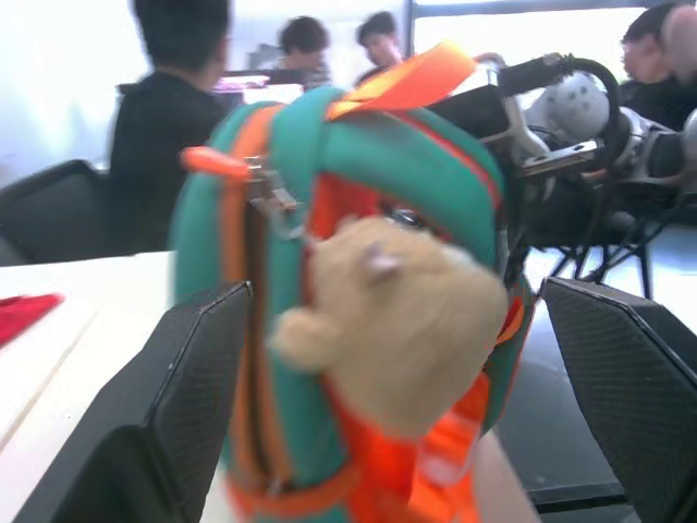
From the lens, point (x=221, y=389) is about 8 centimetres away.
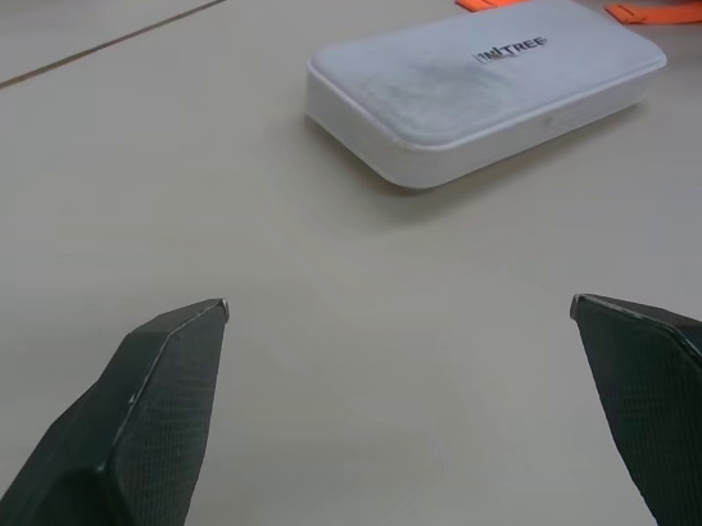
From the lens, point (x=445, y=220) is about 20 centimetres away.
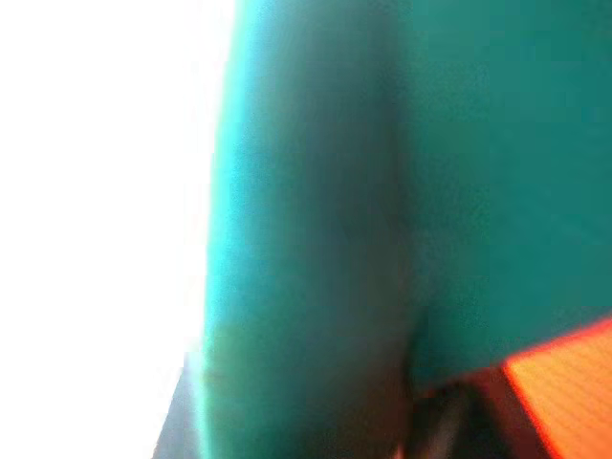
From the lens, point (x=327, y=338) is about 6 centimetres away.
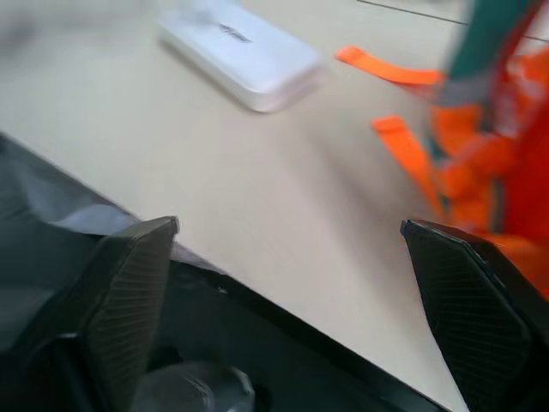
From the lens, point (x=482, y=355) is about 6 centimetres away.
